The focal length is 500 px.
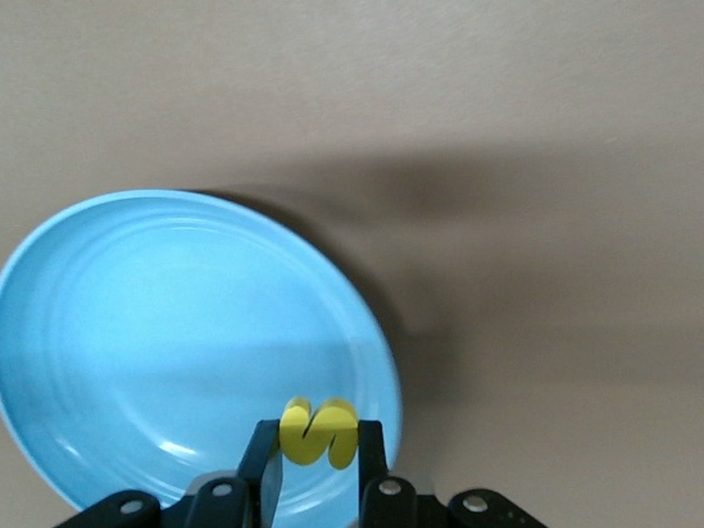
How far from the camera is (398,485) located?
0.118 metres

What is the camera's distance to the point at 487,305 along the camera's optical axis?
218 mm

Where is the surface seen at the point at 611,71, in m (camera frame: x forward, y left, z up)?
(0.183, -0.096, 0.072)

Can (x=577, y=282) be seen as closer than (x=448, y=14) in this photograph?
No

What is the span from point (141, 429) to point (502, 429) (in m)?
0.180

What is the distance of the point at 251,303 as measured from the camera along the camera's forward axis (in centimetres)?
22.2

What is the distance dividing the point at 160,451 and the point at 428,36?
234 millimetres

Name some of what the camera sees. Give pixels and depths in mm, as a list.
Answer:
- blue plate (127, 332): 236 mm

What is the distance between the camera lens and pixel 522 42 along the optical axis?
7.22 inches

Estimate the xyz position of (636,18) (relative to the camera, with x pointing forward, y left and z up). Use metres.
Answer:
(0.177, -0.102, 0.088)

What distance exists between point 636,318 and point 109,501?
0.206m

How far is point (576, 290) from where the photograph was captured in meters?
0.211

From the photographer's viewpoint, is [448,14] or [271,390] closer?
[448,14]

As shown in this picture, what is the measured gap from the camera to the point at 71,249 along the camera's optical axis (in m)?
0.220

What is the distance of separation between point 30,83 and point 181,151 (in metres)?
0.072

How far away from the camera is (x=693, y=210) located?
195 mm

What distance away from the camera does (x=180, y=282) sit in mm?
224

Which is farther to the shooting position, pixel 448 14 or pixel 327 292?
pixel 327 292
